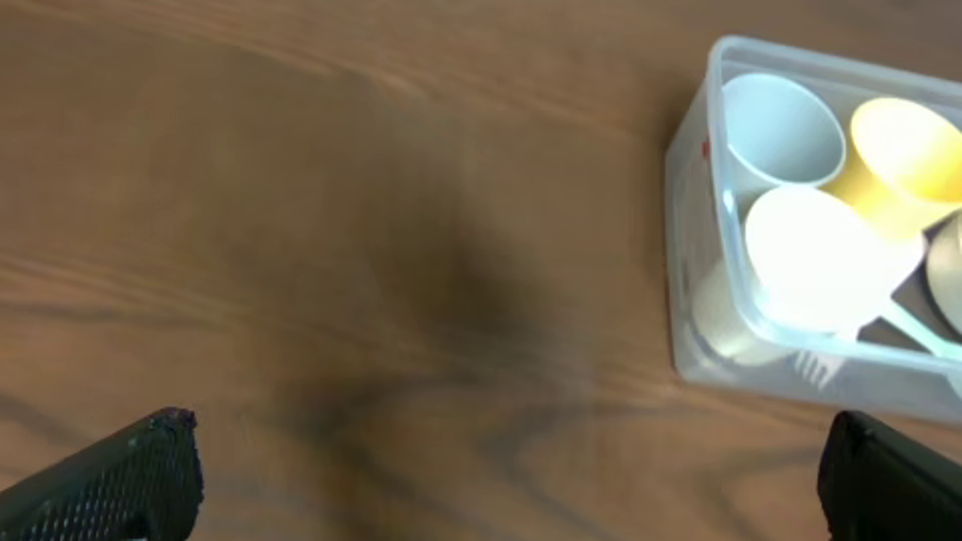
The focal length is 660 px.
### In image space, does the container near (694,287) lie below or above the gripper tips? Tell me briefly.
The container near (694,287) appears above the gripper tips in the picture.

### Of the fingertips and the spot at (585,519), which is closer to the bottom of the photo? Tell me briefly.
The spot at (585,519) is closer to the bottom edge than the fingertips.

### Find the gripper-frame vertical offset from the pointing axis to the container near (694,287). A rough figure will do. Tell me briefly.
It's 4 in down.

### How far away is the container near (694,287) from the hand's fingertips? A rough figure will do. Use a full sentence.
Right now, the container near (694,287) is 11 in from the gripper tips.

